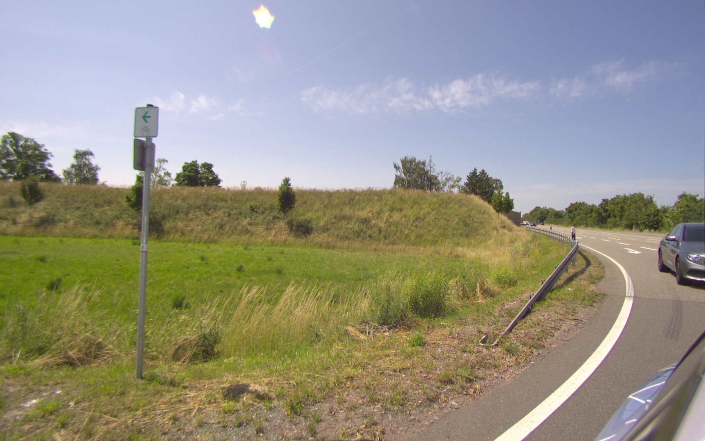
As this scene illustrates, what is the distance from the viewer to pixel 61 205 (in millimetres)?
42440

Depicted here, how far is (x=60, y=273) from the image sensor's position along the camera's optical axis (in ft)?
54.7

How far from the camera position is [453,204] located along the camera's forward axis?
48483 mm

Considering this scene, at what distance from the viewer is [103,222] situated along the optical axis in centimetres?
3958

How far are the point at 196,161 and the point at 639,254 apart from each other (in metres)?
62.0

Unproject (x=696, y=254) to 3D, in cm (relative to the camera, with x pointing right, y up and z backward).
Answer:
(783, -82, -819)

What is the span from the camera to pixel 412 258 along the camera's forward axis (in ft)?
101

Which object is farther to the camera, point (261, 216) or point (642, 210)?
point (642, 210)

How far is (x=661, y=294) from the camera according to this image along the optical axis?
23.9ft

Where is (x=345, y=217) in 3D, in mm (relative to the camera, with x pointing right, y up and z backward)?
(-278, -95, -42576)

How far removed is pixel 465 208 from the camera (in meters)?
49.2

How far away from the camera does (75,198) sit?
143 ft

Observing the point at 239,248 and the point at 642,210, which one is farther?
the point at 642,210

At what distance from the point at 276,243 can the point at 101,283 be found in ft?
71.5

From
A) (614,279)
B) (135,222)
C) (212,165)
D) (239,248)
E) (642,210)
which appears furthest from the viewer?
(642,210)

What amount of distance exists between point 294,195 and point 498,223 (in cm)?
2912

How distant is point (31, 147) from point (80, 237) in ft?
99.0

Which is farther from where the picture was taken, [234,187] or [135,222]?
[234,187]

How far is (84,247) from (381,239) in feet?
86.9

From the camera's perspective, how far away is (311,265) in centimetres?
2357

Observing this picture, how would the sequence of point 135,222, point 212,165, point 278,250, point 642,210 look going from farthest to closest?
point 642,210 > point 212,165 > point 135,222 > point 278,250

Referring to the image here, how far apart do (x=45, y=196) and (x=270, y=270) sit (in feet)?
134

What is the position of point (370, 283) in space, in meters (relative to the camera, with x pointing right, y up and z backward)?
(1.11, -3.16, -17.79)
